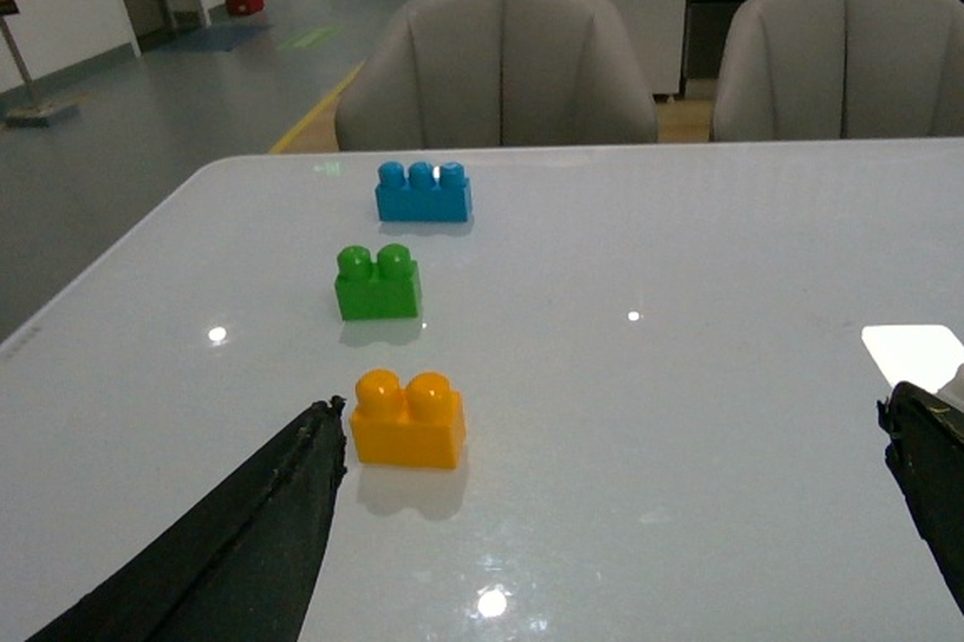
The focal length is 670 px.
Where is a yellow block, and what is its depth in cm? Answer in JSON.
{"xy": [406, 419], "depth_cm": 39.8}
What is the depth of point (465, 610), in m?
0.339
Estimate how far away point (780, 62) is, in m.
1.026
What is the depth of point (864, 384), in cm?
46.8
